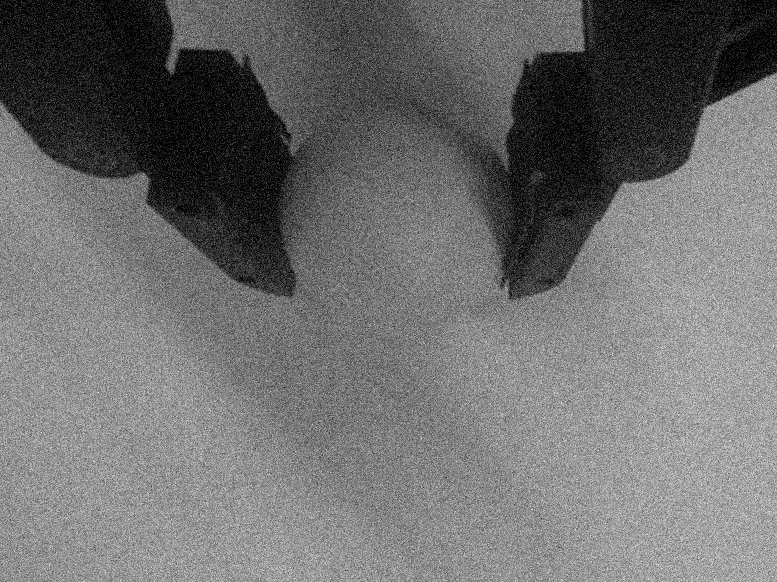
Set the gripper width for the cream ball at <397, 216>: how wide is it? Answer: 3.3 cm.
